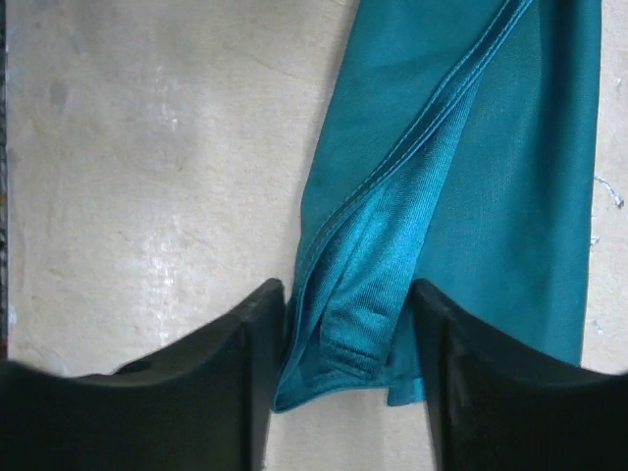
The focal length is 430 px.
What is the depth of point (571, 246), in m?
0.166
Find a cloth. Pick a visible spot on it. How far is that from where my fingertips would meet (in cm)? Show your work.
Where the fingertips would meet: at (347, 286), depth ≈ 15.0 cm
Cloth: at (449, 73), depth ≈ 14.9 cm
Ahead = object depth - fingertip depth = 14.9 - 15.0 = -0.1 cm
Right of the fingertips ≈ 3.6 cm
Down from the fingertips ≈ -7.5 cm
Distance = √(ahead² + right² + down²) = √((-0.1)² + 3.6² + (-7.5)²) = 8.3 cm
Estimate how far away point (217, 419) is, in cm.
7.3
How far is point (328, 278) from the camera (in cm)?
13.9
